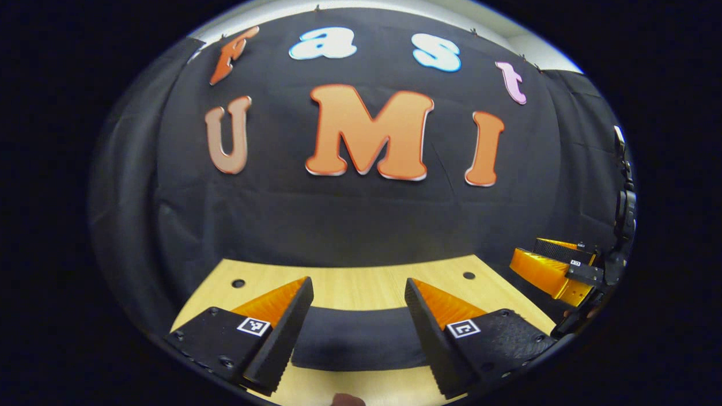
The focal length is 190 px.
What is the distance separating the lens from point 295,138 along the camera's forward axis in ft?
1.389

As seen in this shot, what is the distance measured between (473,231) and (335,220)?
0.505 meters

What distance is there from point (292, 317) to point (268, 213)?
0.468 m

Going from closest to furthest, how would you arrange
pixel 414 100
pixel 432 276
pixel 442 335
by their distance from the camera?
pixel 442 335 → pixel 414 100 → pixel 432 276

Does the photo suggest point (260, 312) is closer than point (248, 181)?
Yes

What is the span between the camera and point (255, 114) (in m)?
0.390

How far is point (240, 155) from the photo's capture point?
16.88 inches

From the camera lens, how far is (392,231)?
548mm

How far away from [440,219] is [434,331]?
528mm

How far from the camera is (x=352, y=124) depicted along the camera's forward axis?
415 millimetres

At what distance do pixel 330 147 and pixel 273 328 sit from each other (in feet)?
1.434

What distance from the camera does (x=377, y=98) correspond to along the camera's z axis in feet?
1.284

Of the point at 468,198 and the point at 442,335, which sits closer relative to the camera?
the point at 442,335

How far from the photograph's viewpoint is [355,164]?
1.508 ft

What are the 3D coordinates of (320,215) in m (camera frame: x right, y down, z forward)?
(-0.113, 0.038, 0.506)

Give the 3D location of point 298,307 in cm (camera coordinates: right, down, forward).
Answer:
(-4.4, 8.3, 10.5)

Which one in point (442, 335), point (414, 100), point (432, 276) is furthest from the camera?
point (432, 276)

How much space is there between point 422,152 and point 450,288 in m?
0.501

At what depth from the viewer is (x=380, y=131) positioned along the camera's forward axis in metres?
0.431

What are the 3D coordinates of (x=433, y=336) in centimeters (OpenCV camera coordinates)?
(4.0, 8.3, 7.0)

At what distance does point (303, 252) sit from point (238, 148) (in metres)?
0.413

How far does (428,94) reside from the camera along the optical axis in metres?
0.396
